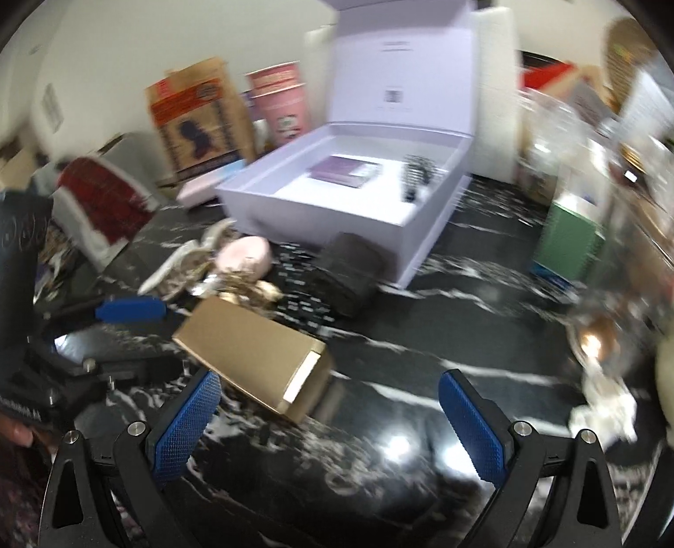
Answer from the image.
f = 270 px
deeper of the point at (402, 390) and the point at (163, 161) ... point at (163, 161)
the point at (423, 464) z distance from camera (metres) ... 0.12
measured depth of the point at (415, 208) (metres) ... 0.18
estimated depth of the point at (446, 294) (metres) ... 0.20
measured depth of the point at (397, 279) (metres) ... 0.20
